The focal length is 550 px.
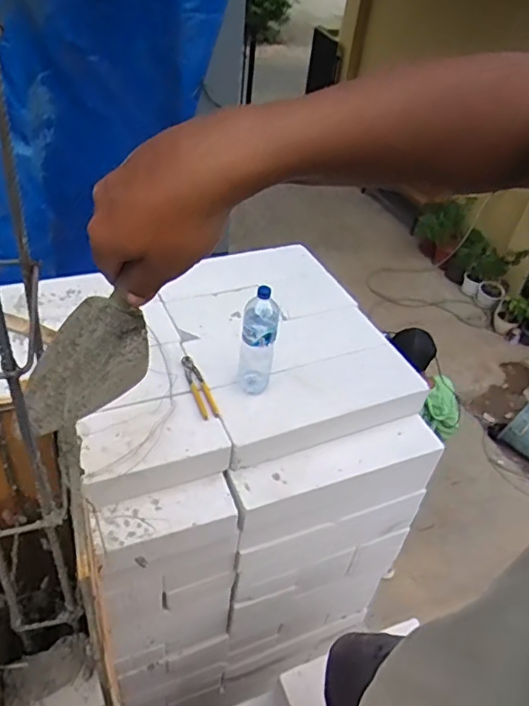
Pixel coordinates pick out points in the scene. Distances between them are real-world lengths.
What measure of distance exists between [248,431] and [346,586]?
0.831 meters

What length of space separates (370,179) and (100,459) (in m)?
1.027

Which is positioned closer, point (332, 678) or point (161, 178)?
point (161, 178)

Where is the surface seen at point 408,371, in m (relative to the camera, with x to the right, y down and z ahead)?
(0.402, 0.050, 1.528)

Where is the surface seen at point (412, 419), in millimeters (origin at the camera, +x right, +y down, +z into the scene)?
(413, 184, 1526)

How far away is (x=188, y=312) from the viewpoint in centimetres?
160.8

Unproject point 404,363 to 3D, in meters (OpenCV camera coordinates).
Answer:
(0.396, 0.030, 1.547)

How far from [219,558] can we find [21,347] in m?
0.747

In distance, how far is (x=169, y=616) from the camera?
58.35 inches

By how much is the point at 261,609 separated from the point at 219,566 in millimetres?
355

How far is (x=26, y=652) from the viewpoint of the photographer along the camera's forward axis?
0.640 m

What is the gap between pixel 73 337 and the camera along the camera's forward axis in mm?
508

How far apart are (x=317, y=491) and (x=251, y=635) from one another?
71.3cm

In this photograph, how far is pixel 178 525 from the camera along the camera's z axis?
122.9 cm

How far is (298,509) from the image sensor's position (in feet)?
4.614

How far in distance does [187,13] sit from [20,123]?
3.046 feet

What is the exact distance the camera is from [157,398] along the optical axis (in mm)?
1361

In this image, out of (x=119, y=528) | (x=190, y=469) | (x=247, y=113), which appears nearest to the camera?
(x=247, y=113)

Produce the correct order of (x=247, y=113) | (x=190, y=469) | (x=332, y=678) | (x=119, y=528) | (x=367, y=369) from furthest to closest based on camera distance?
(x=367, y=369) > (x=190, y=469) > (x=119, y=528) > (x=332, y=678) > (x=247, y=113)

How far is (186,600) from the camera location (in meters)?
1.469

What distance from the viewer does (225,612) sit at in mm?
1600

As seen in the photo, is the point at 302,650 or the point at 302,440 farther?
the point at 302,650

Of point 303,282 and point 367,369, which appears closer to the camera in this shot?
point 367,369
